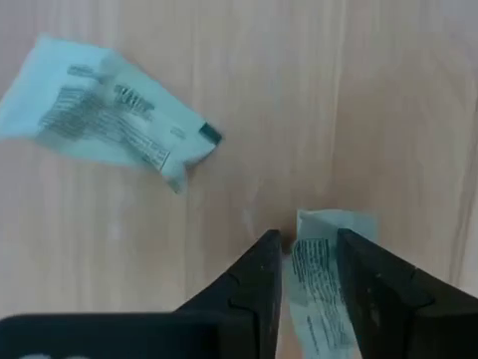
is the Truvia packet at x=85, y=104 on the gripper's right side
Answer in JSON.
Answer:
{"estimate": false}
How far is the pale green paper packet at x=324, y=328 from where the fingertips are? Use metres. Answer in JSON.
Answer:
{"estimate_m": 0.03}
